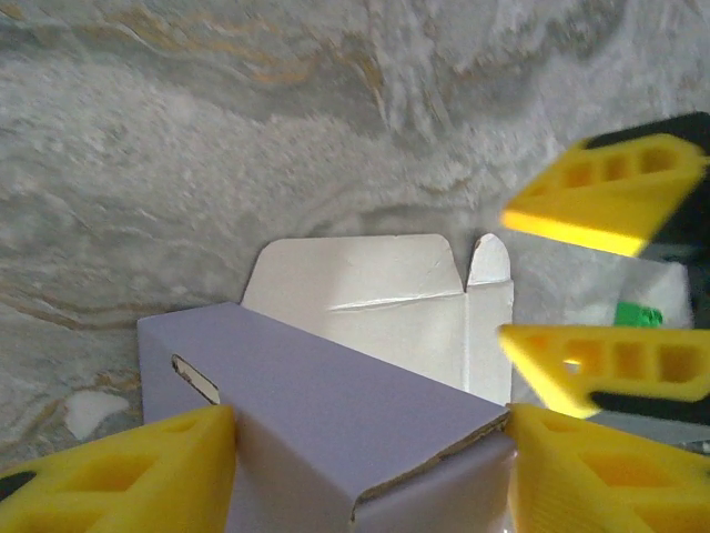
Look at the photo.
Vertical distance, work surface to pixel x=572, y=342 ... 11.6 cm
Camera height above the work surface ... 19.7 cm
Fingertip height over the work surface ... 12.1 cm
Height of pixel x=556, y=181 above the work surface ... 9.2 cm
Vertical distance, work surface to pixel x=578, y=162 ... 9.8 cm
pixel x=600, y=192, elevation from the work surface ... 10.8 cm
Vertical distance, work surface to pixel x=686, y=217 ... 12.2 cm
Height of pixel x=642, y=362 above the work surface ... 13.3 cm
